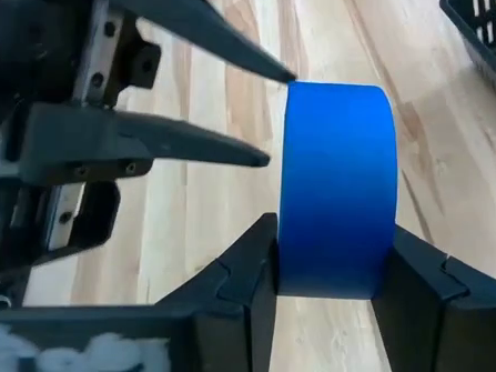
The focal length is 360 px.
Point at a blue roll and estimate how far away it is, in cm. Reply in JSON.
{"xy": [337, 184], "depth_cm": 7.7}
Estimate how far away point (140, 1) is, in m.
0.113
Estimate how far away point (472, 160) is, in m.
0.221
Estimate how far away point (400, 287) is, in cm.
7.5
